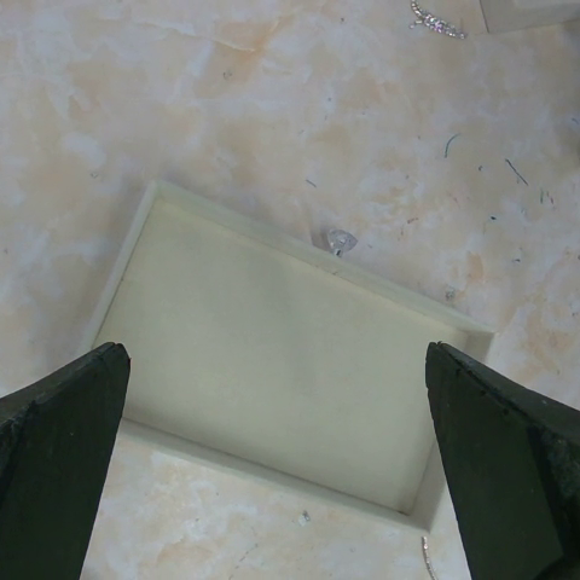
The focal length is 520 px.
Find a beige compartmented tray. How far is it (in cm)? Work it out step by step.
Location: (274, 338)
Edge pixels: (243, 474), (323, 251)
Size in the image = sqrt((323 - 243)^2 + (474 - 251)^2) = 237 px
True size ≈ 13.8 cm
Distance from the camera = focal length * true size / size in the image = 520 * 13.8 / 237 = 30.3 cm
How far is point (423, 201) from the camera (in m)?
0.346
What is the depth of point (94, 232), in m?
0.294
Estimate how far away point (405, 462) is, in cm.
33.1
